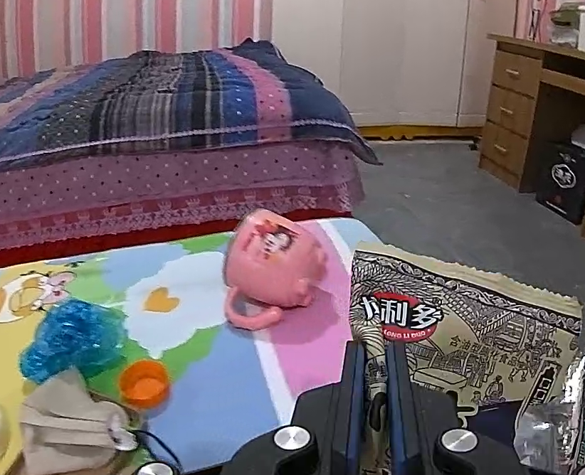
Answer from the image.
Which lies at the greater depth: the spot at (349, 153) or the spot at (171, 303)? the spot at (349, 153)
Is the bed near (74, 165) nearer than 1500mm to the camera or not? yep
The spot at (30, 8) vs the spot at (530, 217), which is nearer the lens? the spot at (530, 217)
